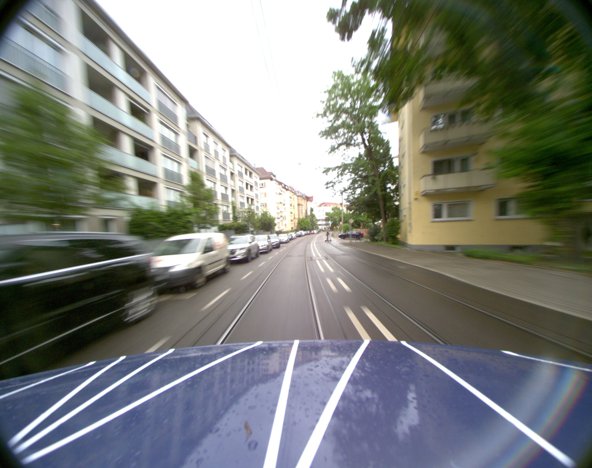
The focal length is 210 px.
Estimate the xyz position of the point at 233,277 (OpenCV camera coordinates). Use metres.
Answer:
(-2.64, 1.71, 8.55)

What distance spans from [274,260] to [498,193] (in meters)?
14.6

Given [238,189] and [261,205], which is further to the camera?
[261,205]

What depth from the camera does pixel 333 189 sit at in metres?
22.9

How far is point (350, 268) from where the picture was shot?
10.0m

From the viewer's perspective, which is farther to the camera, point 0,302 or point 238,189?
point 238,189

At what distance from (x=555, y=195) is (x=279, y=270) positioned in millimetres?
10227

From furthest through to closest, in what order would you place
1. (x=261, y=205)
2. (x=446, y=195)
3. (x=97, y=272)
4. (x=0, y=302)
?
(x=261, y=205)
(x=446, y=195)
(x=97, y=272)
(x=0, y=302)

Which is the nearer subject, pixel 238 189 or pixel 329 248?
pixel 329 248

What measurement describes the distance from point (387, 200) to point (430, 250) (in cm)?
1416

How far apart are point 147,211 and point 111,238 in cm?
262

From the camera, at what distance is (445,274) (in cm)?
788

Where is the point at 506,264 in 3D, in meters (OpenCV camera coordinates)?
(8.63, 1.15, 8.59)

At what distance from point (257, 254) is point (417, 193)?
39.7 feet

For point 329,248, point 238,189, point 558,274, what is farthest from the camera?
point 238,189

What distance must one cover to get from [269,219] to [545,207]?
37.4m

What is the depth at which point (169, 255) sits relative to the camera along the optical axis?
760 centimetres

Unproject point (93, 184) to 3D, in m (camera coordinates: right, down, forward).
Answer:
(-8.35, -2.11, 8.54)

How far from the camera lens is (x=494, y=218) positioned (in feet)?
42.8

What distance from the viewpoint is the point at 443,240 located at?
14212 millimetres

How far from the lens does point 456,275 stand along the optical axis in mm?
7644

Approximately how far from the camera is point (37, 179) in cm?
641

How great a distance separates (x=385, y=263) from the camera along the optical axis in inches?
450
